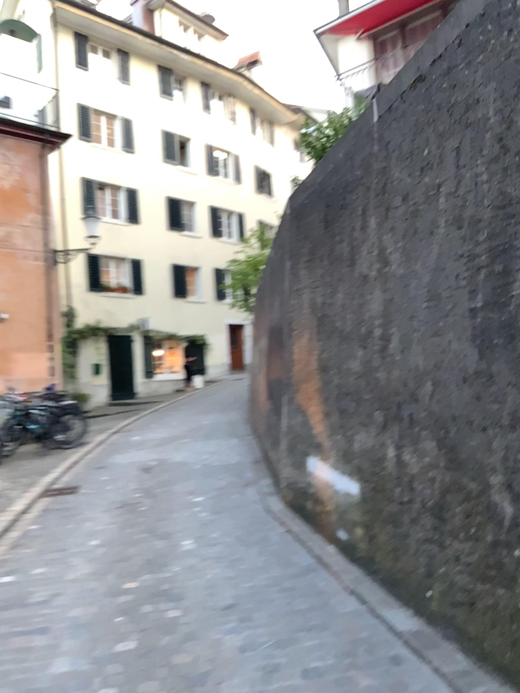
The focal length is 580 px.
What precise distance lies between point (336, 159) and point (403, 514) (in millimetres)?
2533

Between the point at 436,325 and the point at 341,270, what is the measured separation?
125cm

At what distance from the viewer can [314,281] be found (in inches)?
175

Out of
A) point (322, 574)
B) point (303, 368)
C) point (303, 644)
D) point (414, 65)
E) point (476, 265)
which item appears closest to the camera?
point (476, 265)

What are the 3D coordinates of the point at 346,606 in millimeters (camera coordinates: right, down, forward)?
(473, 1442, 3137)

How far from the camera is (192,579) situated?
3600 millimetres

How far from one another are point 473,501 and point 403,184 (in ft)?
5.61

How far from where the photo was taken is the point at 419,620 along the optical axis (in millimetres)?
2797

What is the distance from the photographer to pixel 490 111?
2.51 metres

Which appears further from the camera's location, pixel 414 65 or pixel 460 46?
pixel 414 65

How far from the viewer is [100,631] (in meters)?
2.97

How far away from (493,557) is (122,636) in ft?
5.98

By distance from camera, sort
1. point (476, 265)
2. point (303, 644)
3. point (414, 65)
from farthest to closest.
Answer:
point (414, 65), point (303, 644), point (476, 265)

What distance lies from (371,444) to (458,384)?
3.03 ft

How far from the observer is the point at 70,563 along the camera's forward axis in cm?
397

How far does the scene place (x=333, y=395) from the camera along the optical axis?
4047 mm

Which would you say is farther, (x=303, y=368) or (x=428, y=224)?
(x=303, y=368)

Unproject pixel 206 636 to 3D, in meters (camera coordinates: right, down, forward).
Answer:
(-0.26, 1.46, 2.87)

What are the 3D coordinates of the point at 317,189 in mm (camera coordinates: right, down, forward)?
(458, -1180, 4594)

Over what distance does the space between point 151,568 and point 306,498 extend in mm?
1272

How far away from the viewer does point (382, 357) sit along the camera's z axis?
334 centimetres

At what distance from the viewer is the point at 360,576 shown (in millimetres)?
3404
